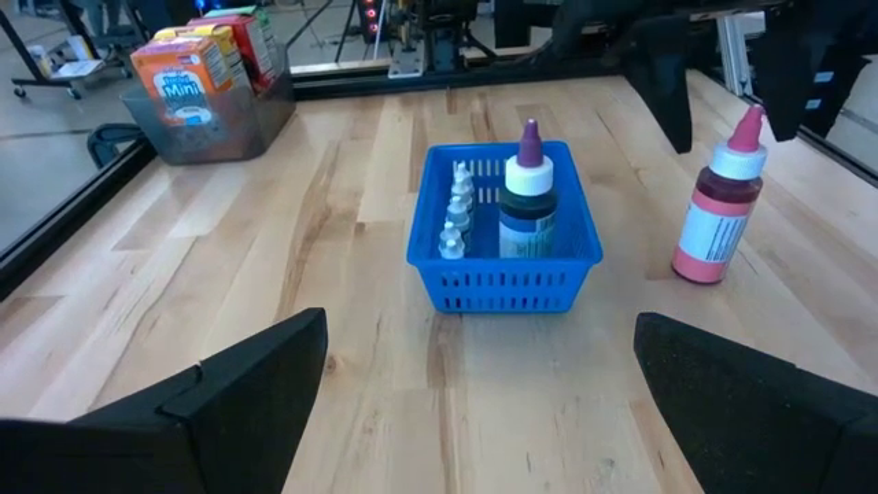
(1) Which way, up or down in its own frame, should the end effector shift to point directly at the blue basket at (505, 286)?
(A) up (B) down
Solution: (B) down
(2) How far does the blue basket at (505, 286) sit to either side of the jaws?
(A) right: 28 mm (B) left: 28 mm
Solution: (A) right: 28 mm
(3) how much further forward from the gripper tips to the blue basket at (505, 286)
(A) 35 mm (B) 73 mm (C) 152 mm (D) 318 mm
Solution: (C) 152 mm
